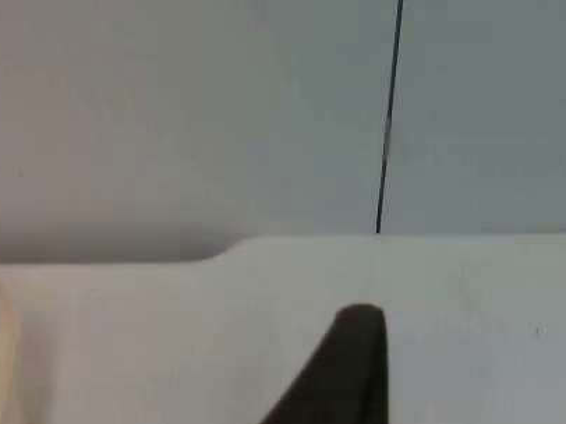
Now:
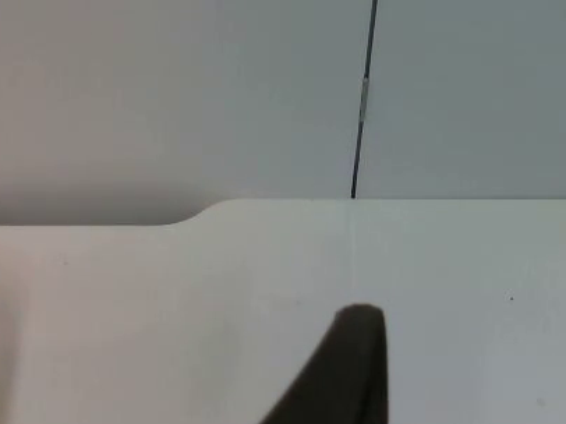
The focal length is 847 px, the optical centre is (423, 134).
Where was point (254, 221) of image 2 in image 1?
[280, 257]
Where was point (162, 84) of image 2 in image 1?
[191, 123]
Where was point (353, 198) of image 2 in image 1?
[377, 233]
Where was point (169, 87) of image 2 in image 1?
[197, 126]
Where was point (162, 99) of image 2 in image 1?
[191, 138]
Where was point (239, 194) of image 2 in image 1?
[265, 231]
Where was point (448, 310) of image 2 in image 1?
[473, 344]
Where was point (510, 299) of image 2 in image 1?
[535, 332]
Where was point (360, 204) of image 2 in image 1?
[384, 238]
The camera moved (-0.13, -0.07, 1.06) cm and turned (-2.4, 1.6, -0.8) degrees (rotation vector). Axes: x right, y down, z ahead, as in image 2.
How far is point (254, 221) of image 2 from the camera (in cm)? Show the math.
Same point in image 1: (280, 257)
Lens distortion: small
Without the rotation = (280, 257) rotated by (2.4, -1.6, 0.8) degrees = (255, 219)
Shift in y = 219 - 221 = -2 px, too small to triangulate
Depth ≈ 75.3 cm
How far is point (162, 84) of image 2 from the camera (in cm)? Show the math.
Same point in image 1: (191, 123)
Lens distortion: small
Without the rotation = (191, 123) rotated by (2.4, -1.6, 0.8) degrees = (165, 84)
Shift in x = 165 - 162 = 3 px, too small to triangulate
Depth ≈ 66.3 cm
